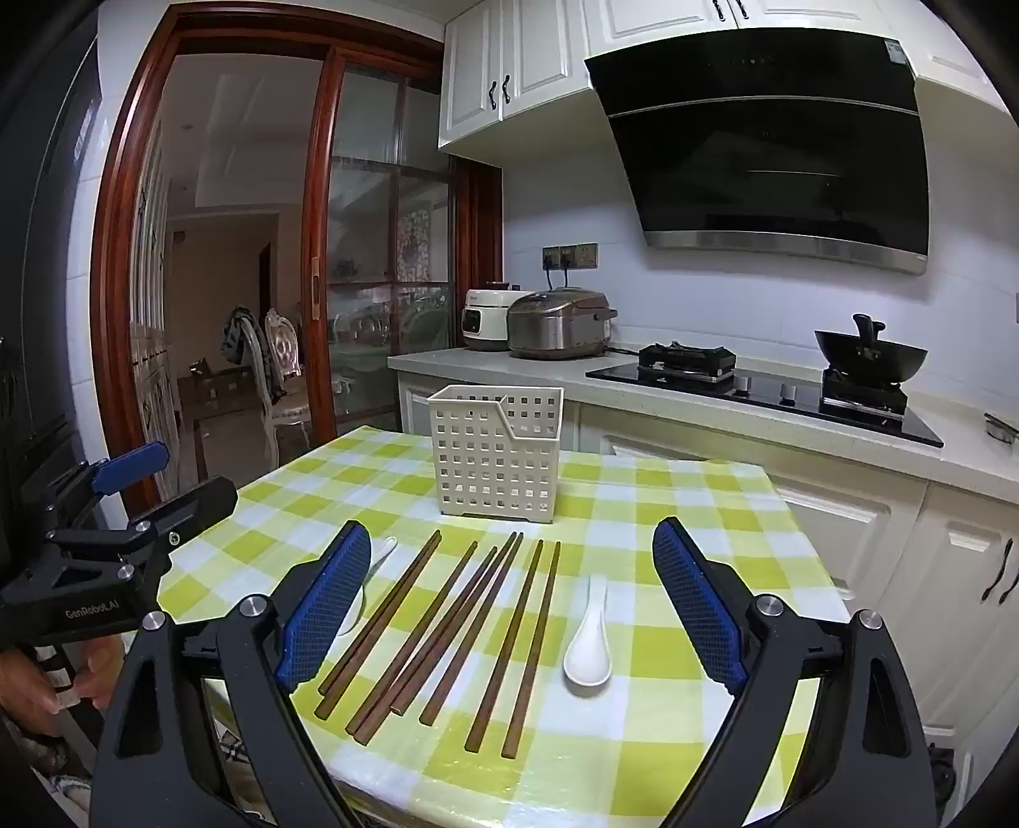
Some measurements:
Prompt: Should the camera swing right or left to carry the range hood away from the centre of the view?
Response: left

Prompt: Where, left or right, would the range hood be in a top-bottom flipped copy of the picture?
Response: right

